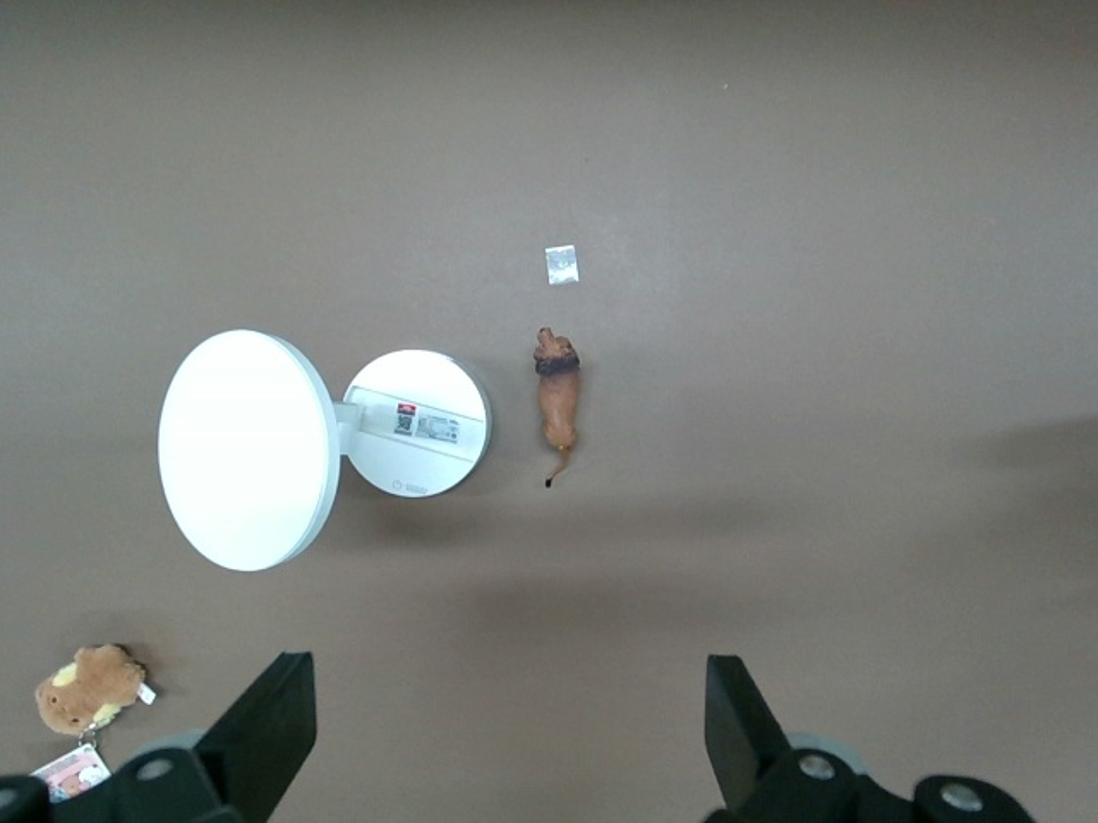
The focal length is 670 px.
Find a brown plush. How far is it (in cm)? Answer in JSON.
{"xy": [81, 698], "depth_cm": 54.5}
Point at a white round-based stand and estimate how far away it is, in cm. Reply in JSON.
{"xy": [258, 436], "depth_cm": 31.5}
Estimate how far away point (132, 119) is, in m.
0.547
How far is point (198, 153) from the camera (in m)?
0.547
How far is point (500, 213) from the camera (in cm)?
54.4
